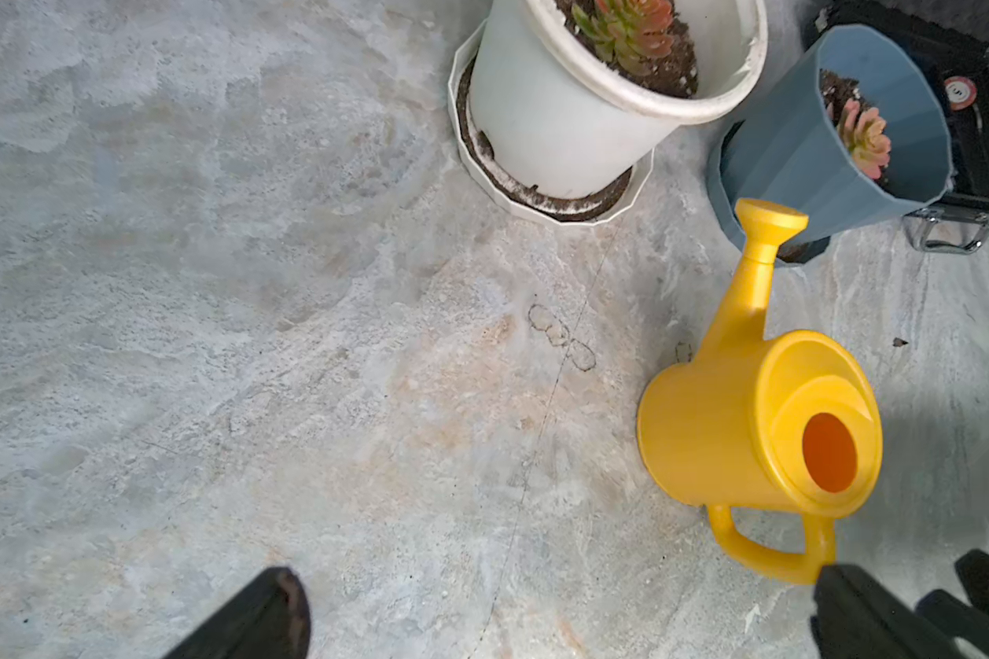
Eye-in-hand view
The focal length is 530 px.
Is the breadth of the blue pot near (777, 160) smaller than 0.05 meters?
nope

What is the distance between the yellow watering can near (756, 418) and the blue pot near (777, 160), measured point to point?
0.202 meters

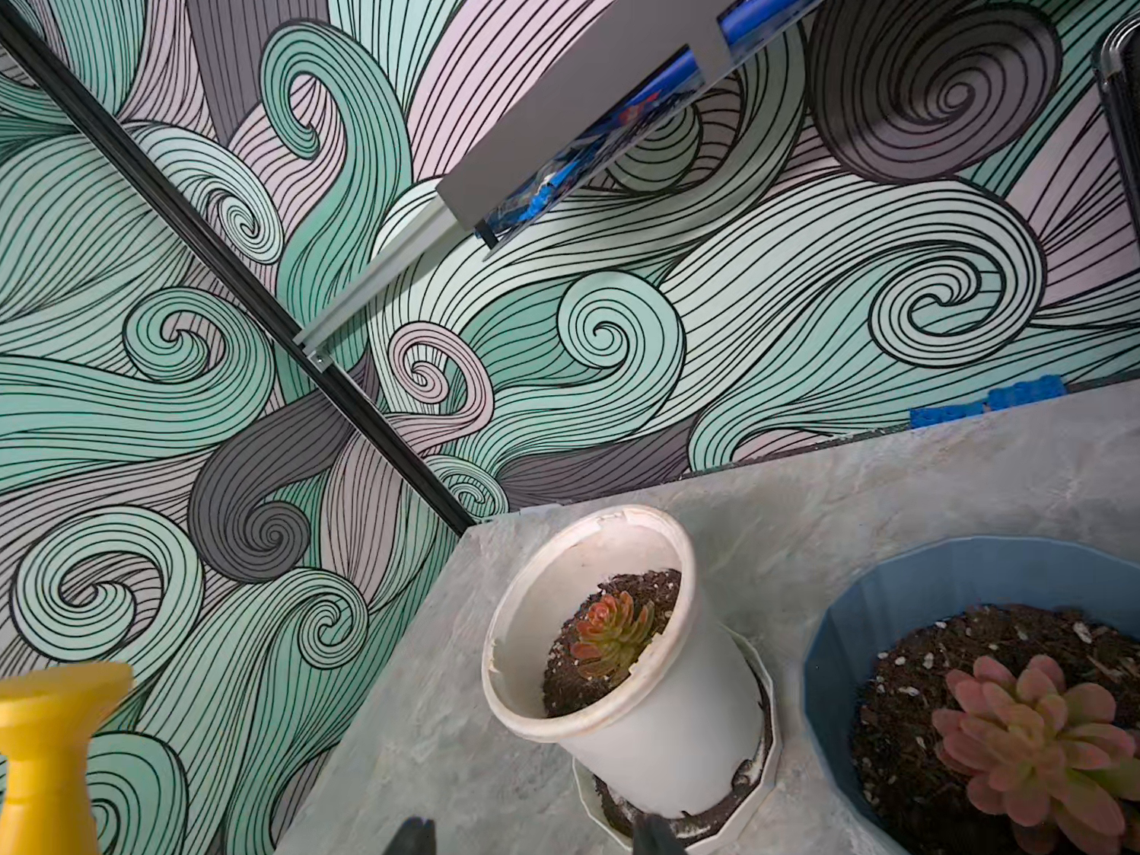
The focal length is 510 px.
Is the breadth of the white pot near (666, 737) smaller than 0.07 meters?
nope

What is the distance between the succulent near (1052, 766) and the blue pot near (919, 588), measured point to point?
0.092 meters

